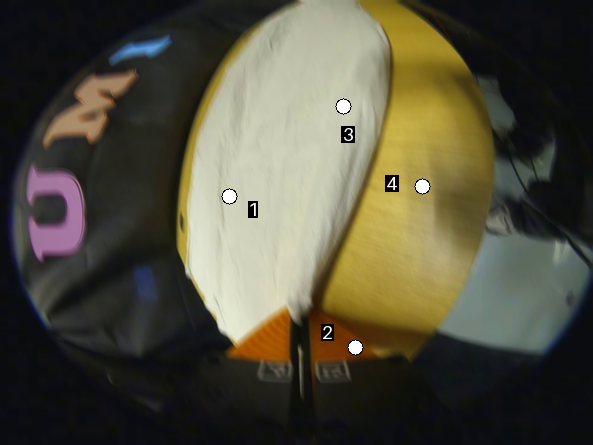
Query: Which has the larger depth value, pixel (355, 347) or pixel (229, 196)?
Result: pixel (229, 196)
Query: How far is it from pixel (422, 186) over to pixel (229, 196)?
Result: approximately 18 cm
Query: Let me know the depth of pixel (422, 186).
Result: approximately 8 cm
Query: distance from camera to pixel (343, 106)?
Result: approximately 9 cm
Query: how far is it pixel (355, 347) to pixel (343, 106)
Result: approximately 15 cm
